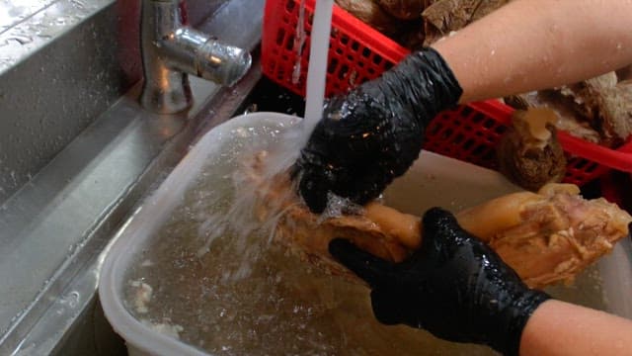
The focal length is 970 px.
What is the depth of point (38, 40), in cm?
87.7
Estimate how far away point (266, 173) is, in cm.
90.9
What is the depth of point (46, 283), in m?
0.827
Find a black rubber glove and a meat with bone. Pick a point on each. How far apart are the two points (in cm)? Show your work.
Black rubber glove: at (374, 132), depth ≈ 84.7 cm
Meat with bone: at (499, 222), depth ≈ 87.1 cm
Offset across the image ≈ 13.9 cm
Depth offset = 87.1 - 84.7 = 2.4 cm
Distance = √(offset across the image² + depth offset²) = √(13.9² + 2.4²) = 14.1 cm
